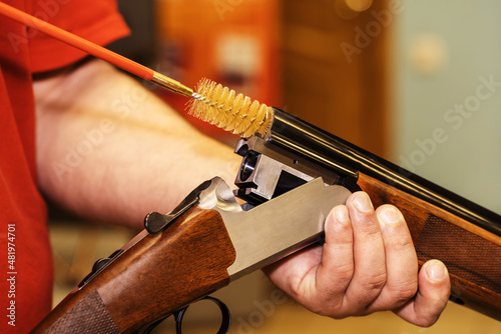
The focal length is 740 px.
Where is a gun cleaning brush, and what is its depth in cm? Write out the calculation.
Position in the image: (229, 109)
Edges: (191, 95), (270, 124)
Apparent size = √((270 − 191)² + (124 − 95)²) = 84 px
Real size ≈ 4.8 cm
Distance from the camera = focal length × real size ÷ apparent size = 740 × 4.8 ÷ 84 = 42.3 cm
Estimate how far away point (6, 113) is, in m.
0.454
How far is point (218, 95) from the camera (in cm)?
42.7
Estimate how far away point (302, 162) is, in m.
0.438
